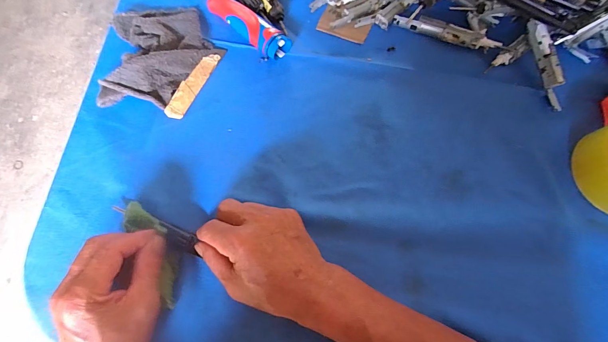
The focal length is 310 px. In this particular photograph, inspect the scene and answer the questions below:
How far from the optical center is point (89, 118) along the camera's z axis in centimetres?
37.9

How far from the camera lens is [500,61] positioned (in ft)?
1.266

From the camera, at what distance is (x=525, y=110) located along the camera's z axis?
381mm

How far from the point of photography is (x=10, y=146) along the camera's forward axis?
3.435 ft

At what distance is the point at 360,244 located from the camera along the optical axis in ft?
1.078

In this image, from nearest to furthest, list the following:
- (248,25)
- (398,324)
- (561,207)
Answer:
(398,324)
(561,207)
(248,25)

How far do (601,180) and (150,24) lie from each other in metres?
0.540

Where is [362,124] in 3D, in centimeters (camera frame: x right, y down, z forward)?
(7.0, -5.5, 37.4)

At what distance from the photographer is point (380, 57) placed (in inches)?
15.75

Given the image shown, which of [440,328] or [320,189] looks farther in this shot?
[320,189]

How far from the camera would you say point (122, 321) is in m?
0.264

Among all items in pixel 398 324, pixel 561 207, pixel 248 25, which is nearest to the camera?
pixel 398 324

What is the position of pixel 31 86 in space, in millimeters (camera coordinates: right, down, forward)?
(-967, -299, 1116)

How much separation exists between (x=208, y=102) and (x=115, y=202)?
155mm

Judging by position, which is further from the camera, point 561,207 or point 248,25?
point 248,25

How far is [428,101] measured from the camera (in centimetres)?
38.5

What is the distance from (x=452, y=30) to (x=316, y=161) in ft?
0.777

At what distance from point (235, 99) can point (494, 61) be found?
32.5cm

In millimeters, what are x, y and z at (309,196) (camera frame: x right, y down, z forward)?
(6, 28, 345)

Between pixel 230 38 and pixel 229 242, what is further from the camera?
pixel 230 38

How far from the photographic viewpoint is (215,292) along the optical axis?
1.046 feet

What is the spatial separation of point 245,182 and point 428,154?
0.215 m

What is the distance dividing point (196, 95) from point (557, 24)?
421 millimetres
